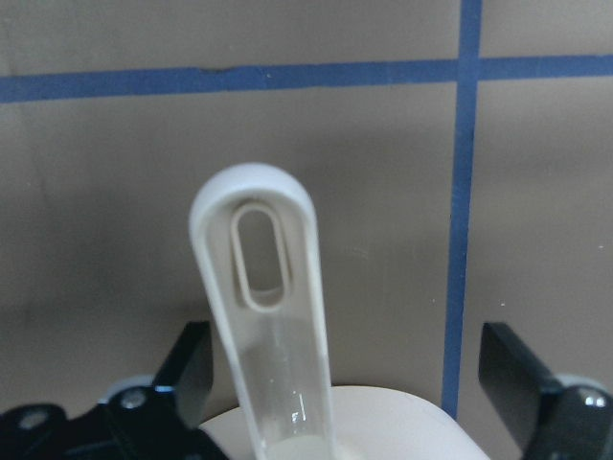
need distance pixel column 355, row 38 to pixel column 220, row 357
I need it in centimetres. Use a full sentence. The direct distance between pixel column 355, row 38 and pixel column 220, row 357 works out to 15.9 centimetres.
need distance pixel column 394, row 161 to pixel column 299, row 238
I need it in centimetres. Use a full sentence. The direct distance between pixel column 394, row 161 and pixel column 299, row 238 works out to 5.6 centimetres.
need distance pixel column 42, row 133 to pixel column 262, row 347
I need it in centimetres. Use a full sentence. The direct distance between pixel column 42, row 133 and pixel column 262, row 347 works out to 13.1 centimetres.
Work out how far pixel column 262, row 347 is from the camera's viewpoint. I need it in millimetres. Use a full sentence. From where the picture was taken, pixel column 262, row 347 is about 207 millimetres away.
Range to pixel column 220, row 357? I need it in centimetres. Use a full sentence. Pixel column 220, row 357 lies at roughly 21.6 centimetres from the camera.
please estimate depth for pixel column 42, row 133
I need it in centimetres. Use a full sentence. Pixel column 42, row 133 is at a depth of 18.0 centimetres.
